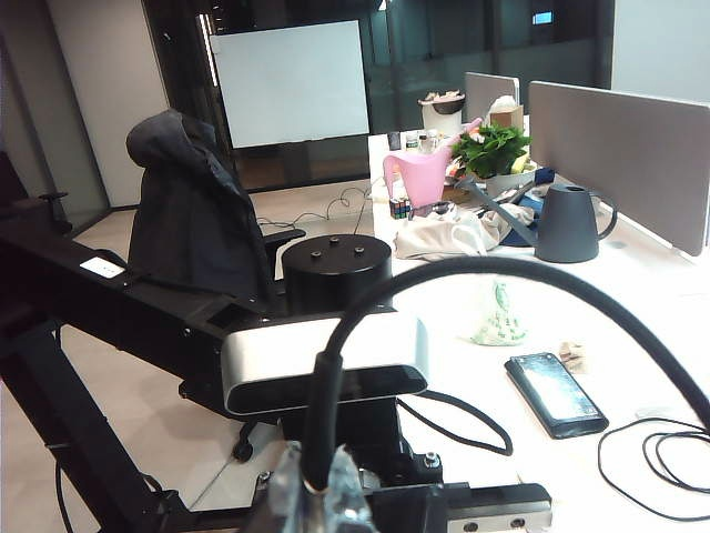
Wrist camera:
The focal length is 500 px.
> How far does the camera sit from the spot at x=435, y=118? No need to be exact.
9ft
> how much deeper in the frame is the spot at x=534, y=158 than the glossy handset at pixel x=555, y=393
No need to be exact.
4ft
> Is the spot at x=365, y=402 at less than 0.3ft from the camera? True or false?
False
